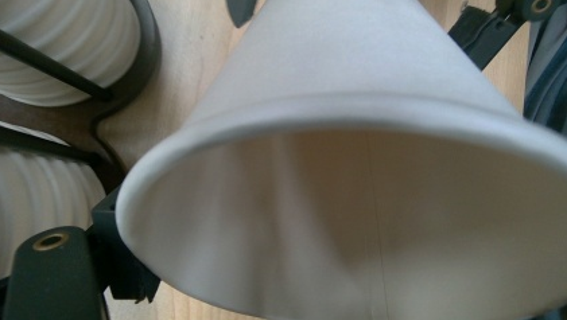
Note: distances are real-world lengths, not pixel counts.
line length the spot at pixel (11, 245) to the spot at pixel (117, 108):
3.8 inches.
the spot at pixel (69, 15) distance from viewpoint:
4.4 inches.
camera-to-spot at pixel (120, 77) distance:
6.5 inches.
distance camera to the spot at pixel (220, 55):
7.6 inches.
